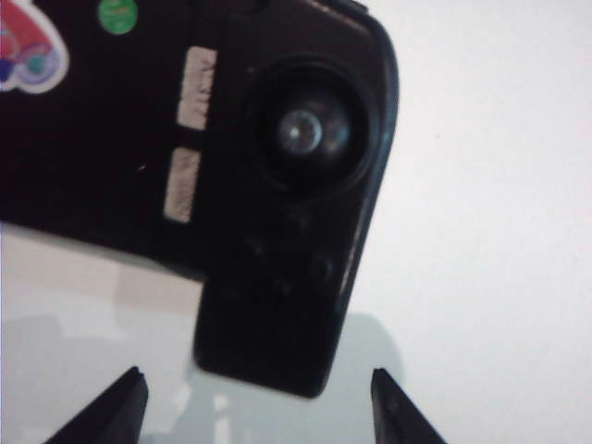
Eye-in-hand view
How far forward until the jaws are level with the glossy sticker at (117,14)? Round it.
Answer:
2 in along the approach axis.
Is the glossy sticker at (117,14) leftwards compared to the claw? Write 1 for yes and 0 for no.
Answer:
1
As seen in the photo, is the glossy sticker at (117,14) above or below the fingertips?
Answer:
In the photo, the glossy sticker at (117,14) is above the fingertips.
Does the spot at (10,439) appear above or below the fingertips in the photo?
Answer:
In the photo, the spot at (10,439) is below the fingertips.
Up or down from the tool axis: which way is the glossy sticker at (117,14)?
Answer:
You'd move up.
